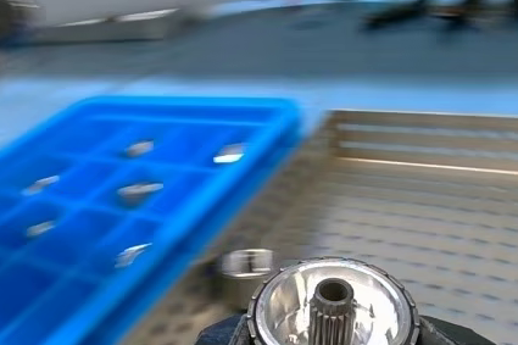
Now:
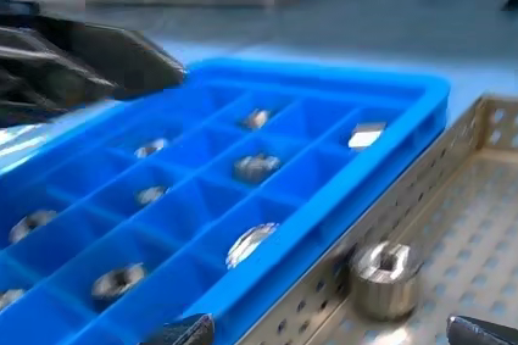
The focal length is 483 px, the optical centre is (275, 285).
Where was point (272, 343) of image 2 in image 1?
[152, 344]
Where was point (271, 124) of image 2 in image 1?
[150, 153]
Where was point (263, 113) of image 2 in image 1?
[144, 143]
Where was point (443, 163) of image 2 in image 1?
[303, 173]
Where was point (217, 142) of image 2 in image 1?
[104, 172]
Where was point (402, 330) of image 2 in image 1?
hidden
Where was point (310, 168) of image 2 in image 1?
[187, 189]
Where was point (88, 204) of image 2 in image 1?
out of view
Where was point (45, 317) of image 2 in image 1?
out of view
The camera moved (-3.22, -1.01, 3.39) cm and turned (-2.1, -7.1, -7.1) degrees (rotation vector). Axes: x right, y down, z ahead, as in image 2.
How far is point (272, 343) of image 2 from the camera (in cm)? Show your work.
Same point in image 1: (152, 344)
Lens distortion: small
With the camera's turn undone = (152, 344) rotated by (2.1, 7.1, 7.1) degrees = (209, 313)
Disparity in x = 209 - 272 = -63 px
Pixels from centre = 209 - 275 = -66 px
Depth = (focal length * move right - pixels from centre * move ahead) / disparity = (483 * (-3.22) - (-66) * 3.39) / (-63) = (-1555.26 - (-223.74)) / (-63) = -1331.52 / (-63) = 21.1 cm
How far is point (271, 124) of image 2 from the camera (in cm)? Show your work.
Same point in image 1: (150, 153)
Lens distortion: small
With the camera's turn undone = (150, 153) rotated by (2.1, 7.1, 7.1) degrees = (229, 126)
Disparity in x = 229 - 271 = -42 px
Pixels from centre = 229 - 275 = -46 px
Depth = (focal length * move right - pixels from centre * move ahead) / disparity = (483 * (-3.22) - (-46) * 3.39) / (-42) = (-1555.26 - (-155.94)) / (-42) = -1399.32 / (-42) = 33.3 cm
